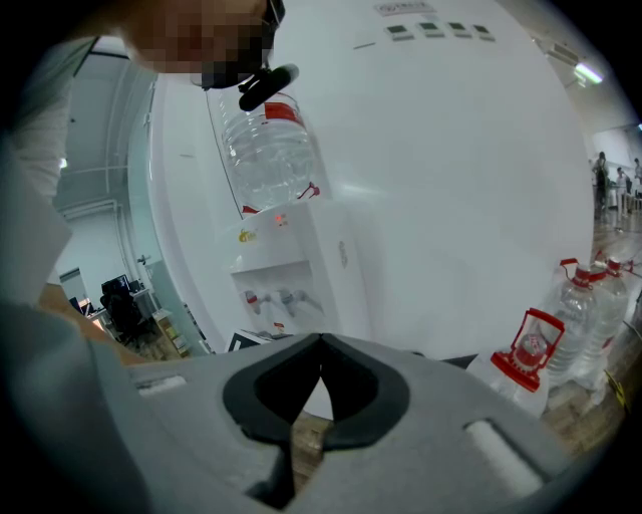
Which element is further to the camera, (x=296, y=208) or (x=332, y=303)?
(x=332, y=303)

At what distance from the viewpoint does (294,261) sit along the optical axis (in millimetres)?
264

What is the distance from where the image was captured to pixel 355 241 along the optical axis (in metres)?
0.506

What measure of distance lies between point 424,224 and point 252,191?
50.8 cm

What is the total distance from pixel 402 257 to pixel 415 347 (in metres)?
0.421

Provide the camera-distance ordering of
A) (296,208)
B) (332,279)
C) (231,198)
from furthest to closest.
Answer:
(231,198)
(332,279)
(296,208)

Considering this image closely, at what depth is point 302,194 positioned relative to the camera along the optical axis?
0.371 metres

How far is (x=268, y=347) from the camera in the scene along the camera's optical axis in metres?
0.079

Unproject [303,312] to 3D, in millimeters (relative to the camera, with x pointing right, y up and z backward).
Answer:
(-41, -130, -339)

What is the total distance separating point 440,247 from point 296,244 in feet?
1.494

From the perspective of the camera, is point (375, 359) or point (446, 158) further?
point (446, 158)

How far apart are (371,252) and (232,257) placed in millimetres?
420

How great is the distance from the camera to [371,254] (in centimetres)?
50.1

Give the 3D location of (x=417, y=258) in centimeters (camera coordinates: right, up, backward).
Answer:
(31.8, -0.5, -44.8)

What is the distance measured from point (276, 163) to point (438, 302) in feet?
2.191

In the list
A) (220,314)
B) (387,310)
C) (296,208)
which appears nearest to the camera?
(296,208)

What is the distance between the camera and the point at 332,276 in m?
0.277

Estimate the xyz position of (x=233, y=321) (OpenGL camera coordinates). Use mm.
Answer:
(-522, -386, -784)

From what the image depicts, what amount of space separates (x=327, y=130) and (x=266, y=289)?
540 millimetres

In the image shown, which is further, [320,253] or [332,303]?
[332,303]

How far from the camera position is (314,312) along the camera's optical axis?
32.4 cm

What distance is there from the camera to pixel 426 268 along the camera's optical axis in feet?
1.460

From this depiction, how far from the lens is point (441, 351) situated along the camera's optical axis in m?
0.491
